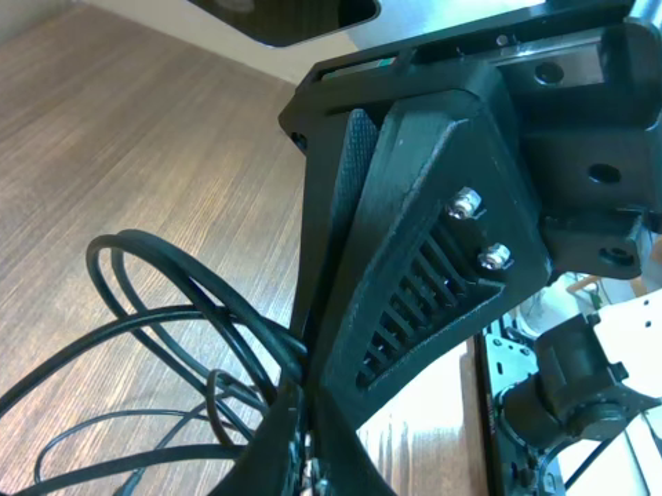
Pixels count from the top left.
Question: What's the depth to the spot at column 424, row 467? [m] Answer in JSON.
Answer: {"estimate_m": 0.427}

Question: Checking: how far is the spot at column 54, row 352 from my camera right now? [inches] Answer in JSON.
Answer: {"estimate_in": 14.7}

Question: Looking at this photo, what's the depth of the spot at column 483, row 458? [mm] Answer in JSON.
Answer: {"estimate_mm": 456}

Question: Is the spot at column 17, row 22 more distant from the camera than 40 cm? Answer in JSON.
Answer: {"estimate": true}

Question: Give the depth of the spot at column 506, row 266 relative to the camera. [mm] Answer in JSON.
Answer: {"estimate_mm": 118}

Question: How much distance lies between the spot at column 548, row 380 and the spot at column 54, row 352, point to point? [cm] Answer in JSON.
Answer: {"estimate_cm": 42.7}

